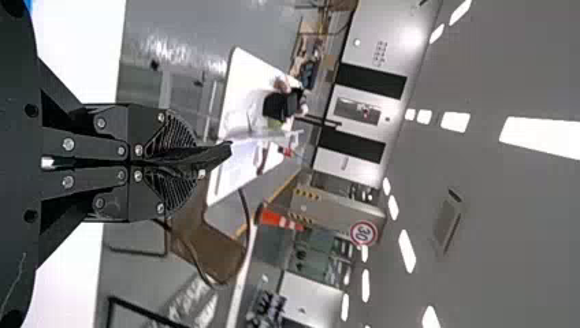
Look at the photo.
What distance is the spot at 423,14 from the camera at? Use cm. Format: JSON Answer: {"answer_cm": 834.4}
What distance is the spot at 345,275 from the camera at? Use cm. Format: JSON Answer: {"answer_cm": 1015.4}
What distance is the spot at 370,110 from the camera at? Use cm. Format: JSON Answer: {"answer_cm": 909.5}
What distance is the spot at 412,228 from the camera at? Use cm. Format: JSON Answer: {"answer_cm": 521.9}
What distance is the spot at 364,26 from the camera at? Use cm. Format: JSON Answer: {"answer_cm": 869.0}
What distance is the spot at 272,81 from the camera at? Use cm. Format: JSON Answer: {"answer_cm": 151.5}
